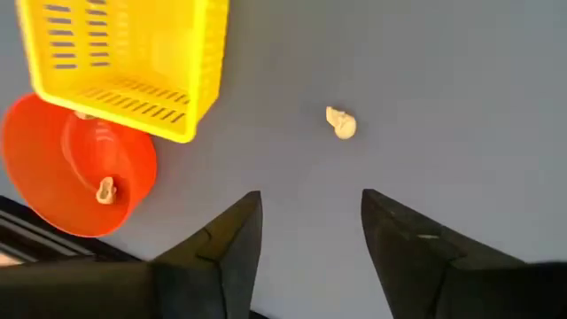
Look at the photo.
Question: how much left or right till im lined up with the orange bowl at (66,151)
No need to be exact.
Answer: left 208 millimeters

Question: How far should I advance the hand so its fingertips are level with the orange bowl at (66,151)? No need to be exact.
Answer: about 151 millimeters

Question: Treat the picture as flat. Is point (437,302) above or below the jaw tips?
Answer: below

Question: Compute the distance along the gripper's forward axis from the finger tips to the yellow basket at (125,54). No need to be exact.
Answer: about 133 millimeters

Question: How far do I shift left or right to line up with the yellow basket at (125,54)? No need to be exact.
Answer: left 129 millimeters

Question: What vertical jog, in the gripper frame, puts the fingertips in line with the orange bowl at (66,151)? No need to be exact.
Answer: down 28 millimeters

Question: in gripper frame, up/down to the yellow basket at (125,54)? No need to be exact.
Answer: up 55 millimeters

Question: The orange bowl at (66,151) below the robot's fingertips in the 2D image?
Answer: no

